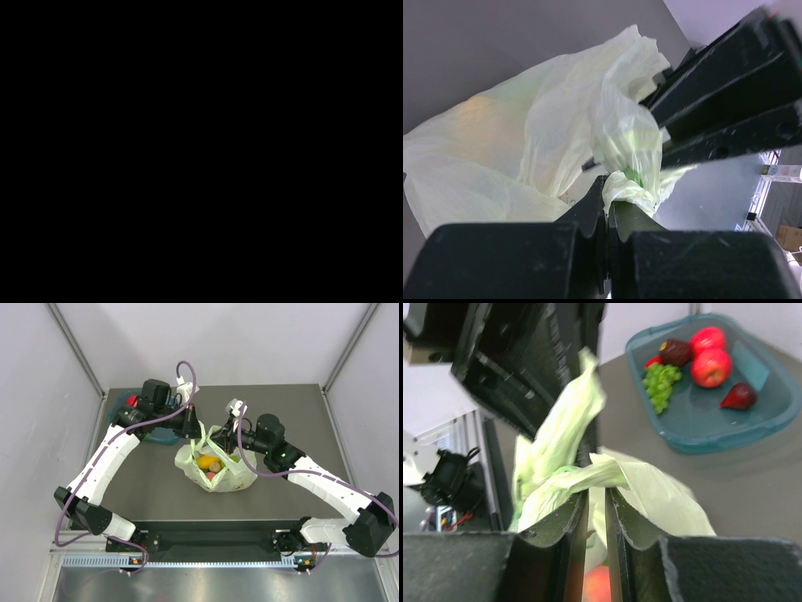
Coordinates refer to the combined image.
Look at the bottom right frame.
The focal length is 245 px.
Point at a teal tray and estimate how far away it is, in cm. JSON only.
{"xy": [702, 444], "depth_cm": 38.6}
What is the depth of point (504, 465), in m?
0.568
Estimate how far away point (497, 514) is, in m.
0.493
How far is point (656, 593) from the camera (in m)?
0.040
